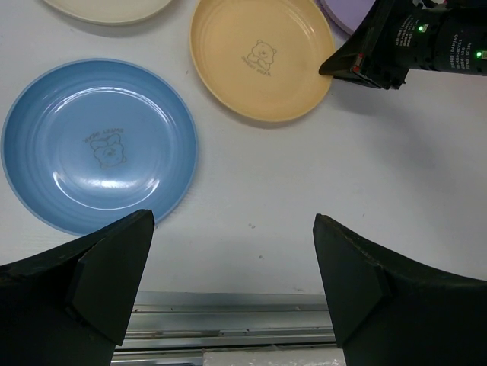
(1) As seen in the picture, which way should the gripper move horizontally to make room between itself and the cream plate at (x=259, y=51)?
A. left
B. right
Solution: A.
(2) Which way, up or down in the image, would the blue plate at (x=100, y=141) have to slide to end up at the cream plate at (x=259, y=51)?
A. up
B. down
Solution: A.
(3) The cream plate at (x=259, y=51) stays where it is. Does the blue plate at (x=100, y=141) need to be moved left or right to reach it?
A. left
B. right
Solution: B.
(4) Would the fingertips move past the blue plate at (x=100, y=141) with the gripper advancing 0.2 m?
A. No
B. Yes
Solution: B.
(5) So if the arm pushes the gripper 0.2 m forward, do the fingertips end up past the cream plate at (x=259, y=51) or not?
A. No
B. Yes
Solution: A.
